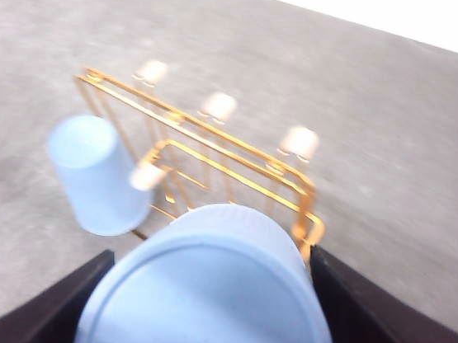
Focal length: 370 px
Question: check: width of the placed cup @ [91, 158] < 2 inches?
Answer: no

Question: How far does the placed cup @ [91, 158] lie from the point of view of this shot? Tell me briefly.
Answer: The placed cup @ [91, 158] has a depth from the camera of 30.6 centimetres.

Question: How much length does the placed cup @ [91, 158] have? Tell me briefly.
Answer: The length of the placed cup @ [91, 158] is about 12.8 centimetres.

